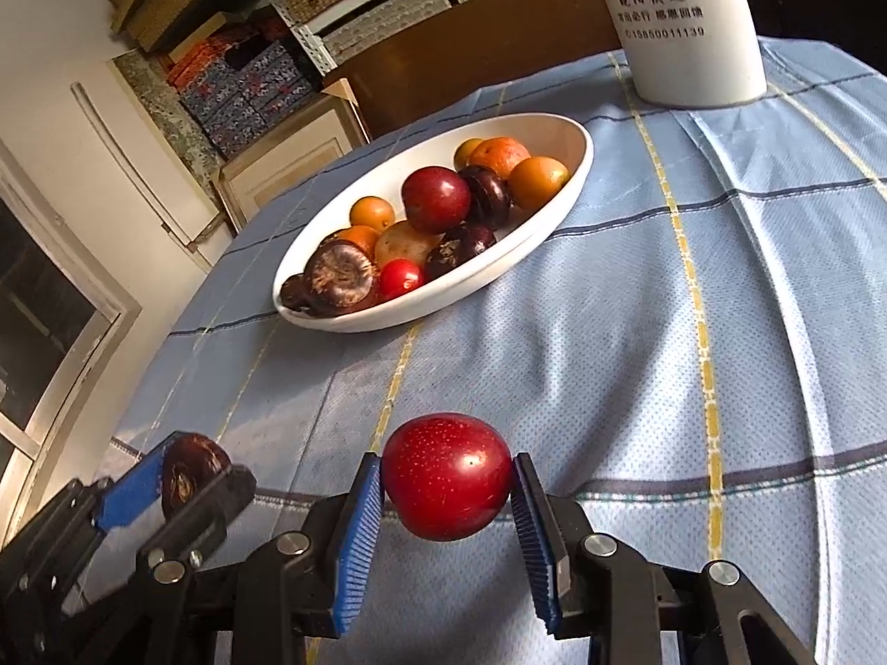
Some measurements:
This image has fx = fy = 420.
<question>Does the width of the red fruit seen at 447,467 exceed 5 centimetres?</question>
<answer>no</answer>
<question>How broad is the red apple seen at 436,194 (centimetres)? Roughly is fine.</question>
<answer>4 centimetres</answer>
<question>Teleop here, how wide is the dark fruit seen at 340,272 so I can set the jaws (centimetres)? Roughly is fine.</question>
<answer>4 centimetres</answer>
<question>Depth to the red apple seen at 436,194, please. Answer in centimetres. Roughly is fine.</question>
<answer>23 centimetres</answer>
<question>distance from camera to the red tomato seen at 401,275 (centimetres)? Roughly is fine.</question>
<answer>23 centimetres</answer>
